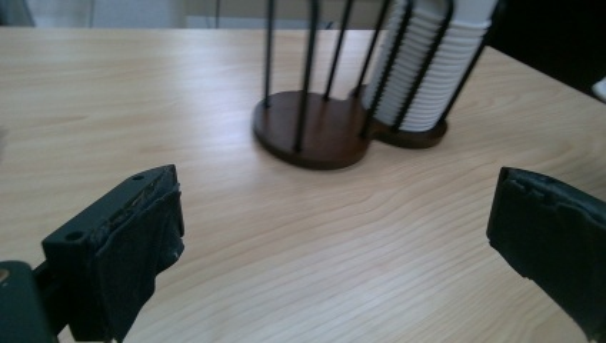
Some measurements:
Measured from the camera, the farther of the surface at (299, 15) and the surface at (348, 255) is the surface at (299, 15).
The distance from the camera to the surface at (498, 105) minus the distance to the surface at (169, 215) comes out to 13 in.
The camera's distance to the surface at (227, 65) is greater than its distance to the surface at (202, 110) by 3 in.
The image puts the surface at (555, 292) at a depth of 3 in.
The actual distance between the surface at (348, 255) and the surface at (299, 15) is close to 65 in.
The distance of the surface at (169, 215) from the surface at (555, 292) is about 4 in.
